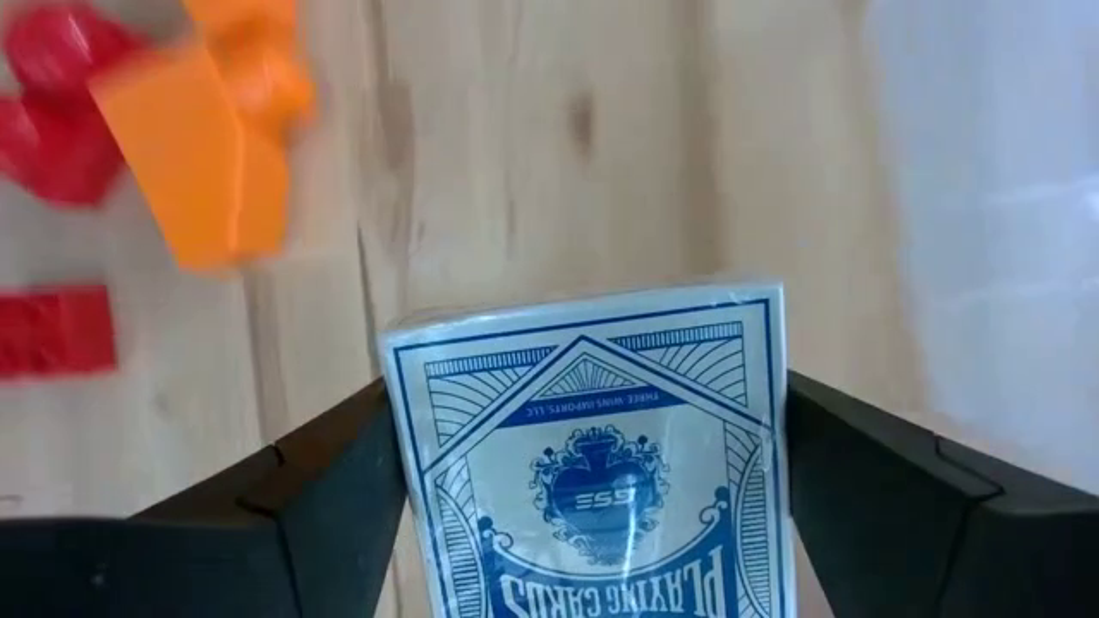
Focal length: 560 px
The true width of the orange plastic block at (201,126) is 5.8 cm.
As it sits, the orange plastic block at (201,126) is 3.2 cm tall.
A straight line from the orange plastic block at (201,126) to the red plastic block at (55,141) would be 4.7 cm long.
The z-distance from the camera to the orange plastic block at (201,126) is 17.0 cm.
